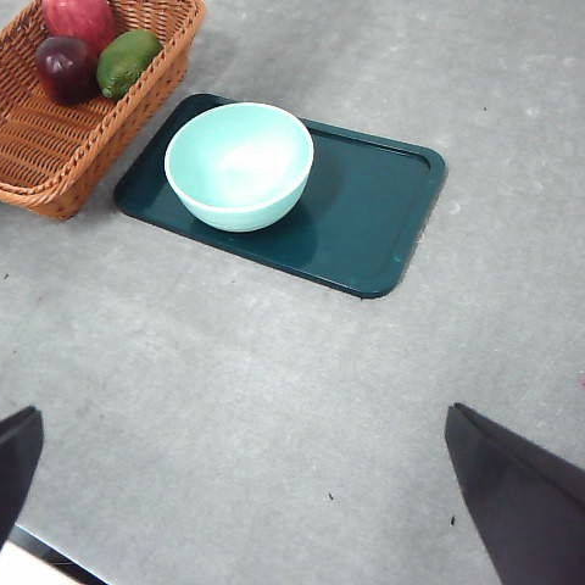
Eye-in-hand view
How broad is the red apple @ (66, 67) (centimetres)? 5.4cm
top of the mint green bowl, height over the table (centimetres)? 5.9cm
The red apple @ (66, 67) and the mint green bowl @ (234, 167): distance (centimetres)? 19.2cm
